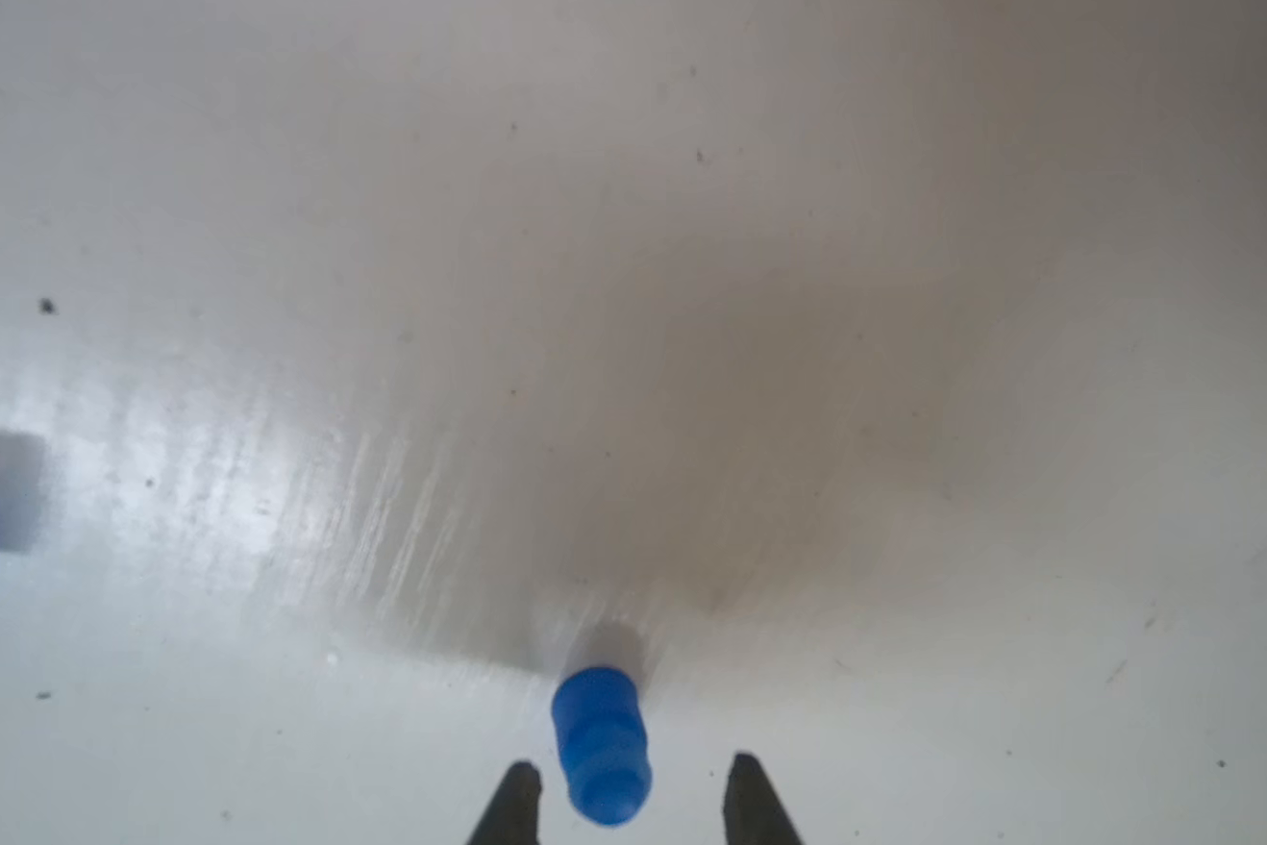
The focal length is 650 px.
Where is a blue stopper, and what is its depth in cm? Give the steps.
Position in the image: (601, 734)
Edge pixels: (559, 754), (647, 739)
Apparent size = √((647 - 559)² + (754 - 739)²) = 89 px
Real size ≈ 1.5 cm
Distance from the camera = focal length · real size / apparent size = 650 · 1.5 / 89 = 11.0 cm
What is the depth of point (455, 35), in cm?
8.1
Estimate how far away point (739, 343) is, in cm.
10.5
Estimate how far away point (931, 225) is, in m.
0.11
